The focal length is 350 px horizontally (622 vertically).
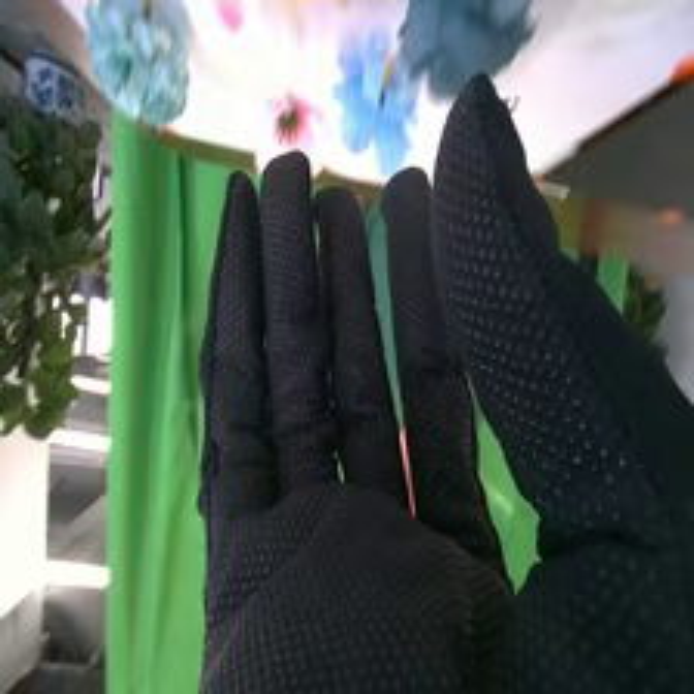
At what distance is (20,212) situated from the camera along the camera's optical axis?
7.905 feet

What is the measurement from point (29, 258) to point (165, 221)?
2089 mm

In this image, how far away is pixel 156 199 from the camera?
4.121ft

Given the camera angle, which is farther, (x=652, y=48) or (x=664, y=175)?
(x=664, y=175)

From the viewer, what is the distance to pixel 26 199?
2408 mm

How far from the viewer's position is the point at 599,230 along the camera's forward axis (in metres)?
0.332

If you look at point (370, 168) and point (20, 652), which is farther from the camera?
point (20, 652)

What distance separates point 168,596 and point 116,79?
1.376 meters

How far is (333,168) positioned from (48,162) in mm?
3074

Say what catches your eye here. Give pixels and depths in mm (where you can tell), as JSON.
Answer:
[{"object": "dark blue-grey flower", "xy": [463, 38]}, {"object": "pale teal flower", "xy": [137, 60], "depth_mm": 159}, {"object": "light blue flower", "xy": [376, 100], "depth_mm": 176}]

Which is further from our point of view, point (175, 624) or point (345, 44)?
point (175, 624)

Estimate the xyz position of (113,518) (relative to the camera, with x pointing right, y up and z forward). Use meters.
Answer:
(-0.836, -0.345, 1.223)

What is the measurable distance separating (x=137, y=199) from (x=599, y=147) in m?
1.372

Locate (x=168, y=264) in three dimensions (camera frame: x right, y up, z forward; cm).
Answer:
(-65.5, 16.2, 125.8)

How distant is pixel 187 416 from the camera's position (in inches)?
49.38

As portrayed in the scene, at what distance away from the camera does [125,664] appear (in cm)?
128.4

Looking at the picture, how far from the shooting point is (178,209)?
4.117ft

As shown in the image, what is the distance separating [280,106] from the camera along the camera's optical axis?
0.226 meters
